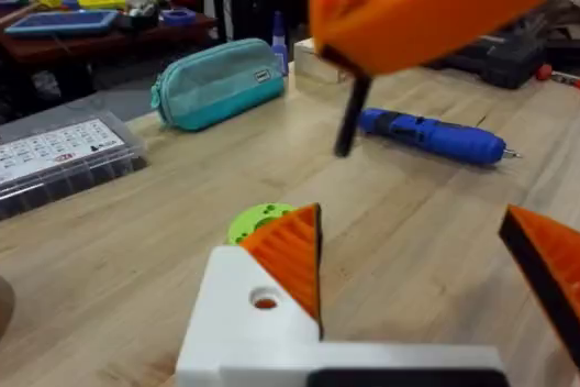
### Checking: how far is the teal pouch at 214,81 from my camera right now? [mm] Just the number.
619

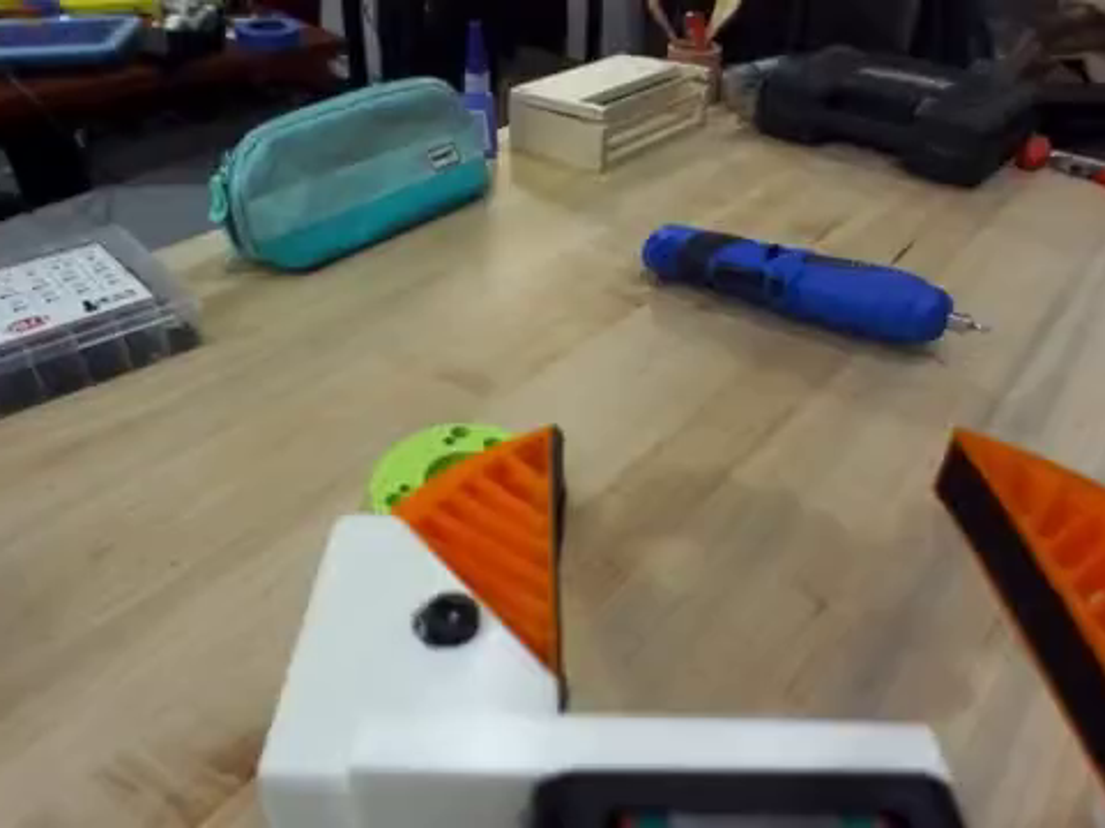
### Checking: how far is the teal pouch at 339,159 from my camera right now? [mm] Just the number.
615

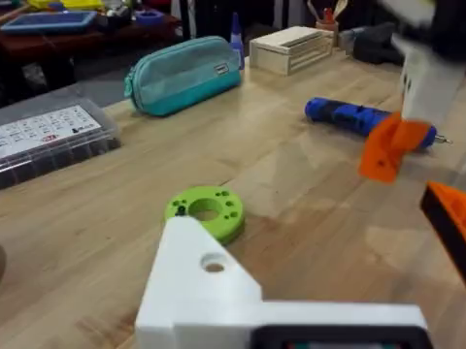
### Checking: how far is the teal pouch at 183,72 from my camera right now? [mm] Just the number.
631

